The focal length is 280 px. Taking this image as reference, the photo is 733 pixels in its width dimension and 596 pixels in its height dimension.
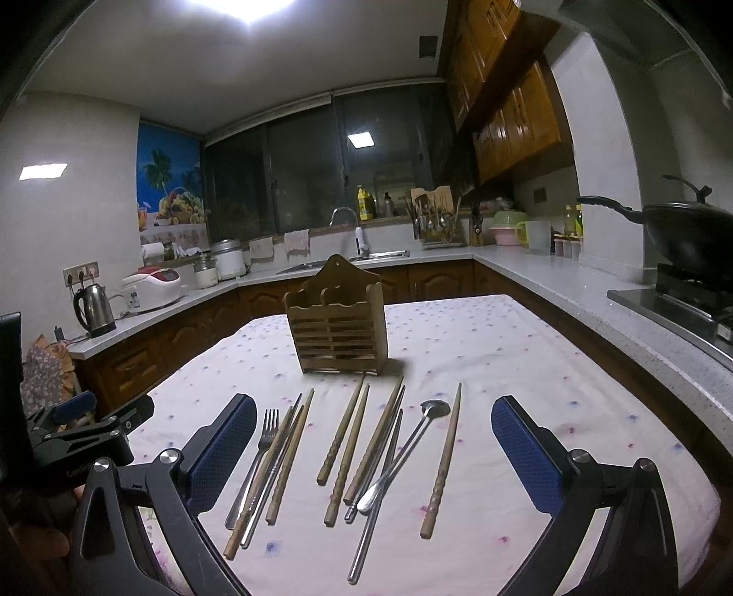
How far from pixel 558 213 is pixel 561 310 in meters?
1.13

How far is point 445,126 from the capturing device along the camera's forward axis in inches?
71.71

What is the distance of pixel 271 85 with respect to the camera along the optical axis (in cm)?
152.1

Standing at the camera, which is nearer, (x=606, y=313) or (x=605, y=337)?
(x=605, y=337)

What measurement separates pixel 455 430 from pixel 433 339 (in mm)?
259

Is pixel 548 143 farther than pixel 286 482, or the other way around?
pixel 548 143

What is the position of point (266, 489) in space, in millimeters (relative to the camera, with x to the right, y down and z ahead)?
(-102, 168, 220)

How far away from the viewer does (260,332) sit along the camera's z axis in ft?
2.34

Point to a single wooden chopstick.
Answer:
(443, 463)

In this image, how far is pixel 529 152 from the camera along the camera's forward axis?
0.95 meters

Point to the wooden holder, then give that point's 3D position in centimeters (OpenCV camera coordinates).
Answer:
[337, 328], at (-5.3, 2.1, 42.5)

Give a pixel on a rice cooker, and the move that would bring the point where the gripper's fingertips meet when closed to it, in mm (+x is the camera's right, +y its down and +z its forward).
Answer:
(154, 284), offset (-1048, -180, 921)

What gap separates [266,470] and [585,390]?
15.20 inches

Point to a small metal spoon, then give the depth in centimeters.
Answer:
(403, 452), 25.9 centimeters

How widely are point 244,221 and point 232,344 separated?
2.00 metres

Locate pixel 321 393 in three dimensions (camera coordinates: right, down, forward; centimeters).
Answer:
(-7.3, 11.3, 39.4)

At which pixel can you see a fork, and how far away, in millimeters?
(261, 452), 275 millimeters

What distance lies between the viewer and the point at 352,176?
202.9cm

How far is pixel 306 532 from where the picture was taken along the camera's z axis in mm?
173

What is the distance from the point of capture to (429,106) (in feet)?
5.84

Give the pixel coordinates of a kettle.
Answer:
(95, 310)

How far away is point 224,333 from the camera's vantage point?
148.3cm

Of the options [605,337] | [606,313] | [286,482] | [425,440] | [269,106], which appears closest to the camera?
[286,482]
